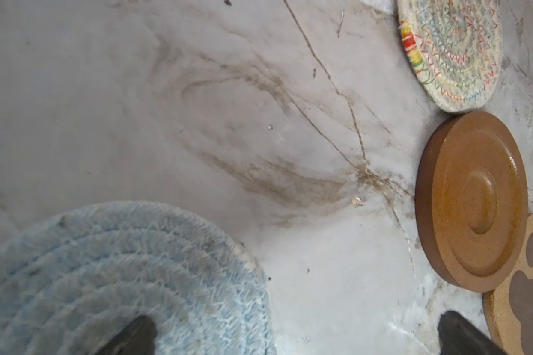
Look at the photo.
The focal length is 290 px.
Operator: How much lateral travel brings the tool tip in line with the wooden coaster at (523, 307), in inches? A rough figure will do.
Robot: 7 inches to the right.
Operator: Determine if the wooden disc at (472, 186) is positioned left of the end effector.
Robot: No.
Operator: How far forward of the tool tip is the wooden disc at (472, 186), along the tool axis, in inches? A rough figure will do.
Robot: 4 inches.
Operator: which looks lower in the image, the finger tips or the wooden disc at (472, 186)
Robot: The finger tips.
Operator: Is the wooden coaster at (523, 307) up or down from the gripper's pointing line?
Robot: Down.
